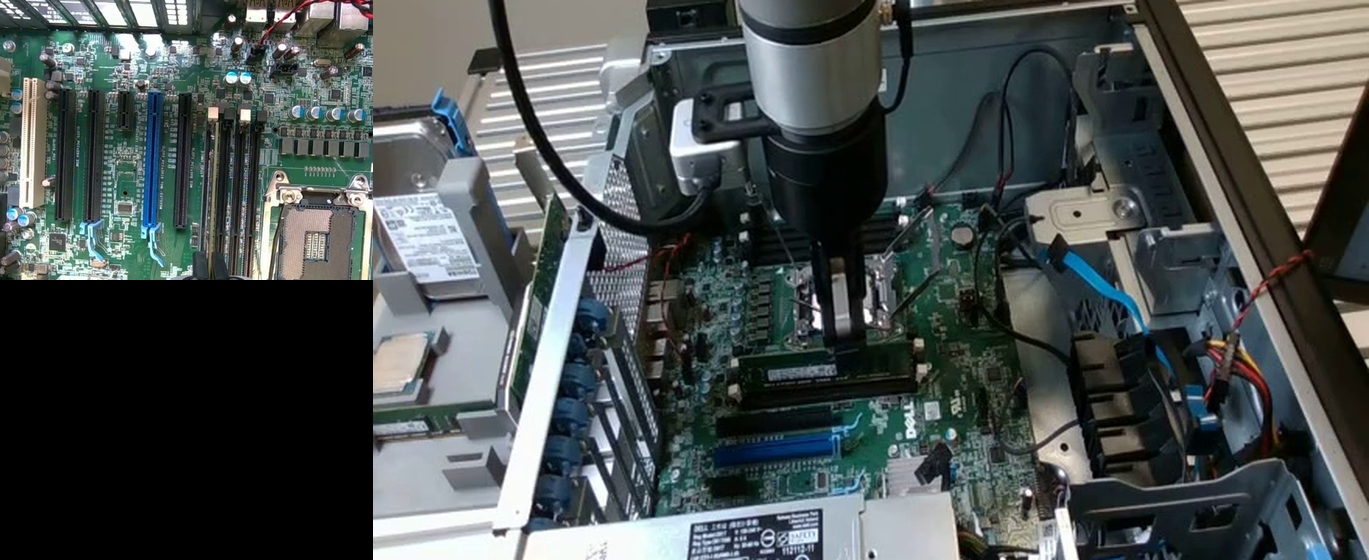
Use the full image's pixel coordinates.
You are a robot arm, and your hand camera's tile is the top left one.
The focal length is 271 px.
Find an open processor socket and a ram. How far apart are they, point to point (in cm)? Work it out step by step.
Open processor socket: pixel (321, 244), depth ~ 18.8 cm
Ram: pixel (209, 195), depth ~ 19.0 cm
Gap in the image plane ~ 8.6 cm
Depth gap = 19.0 - 18.8 = 0.2 cm
Total distance = sqrt(gap in the image plane**2 + depth gap**2) = sqrt(8.6**2 + 0.2**2) = 8.6 cm
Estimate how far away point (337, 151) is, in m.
0.183
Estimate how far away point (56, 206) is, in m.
0.185
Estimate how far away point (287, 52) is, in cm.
18.1
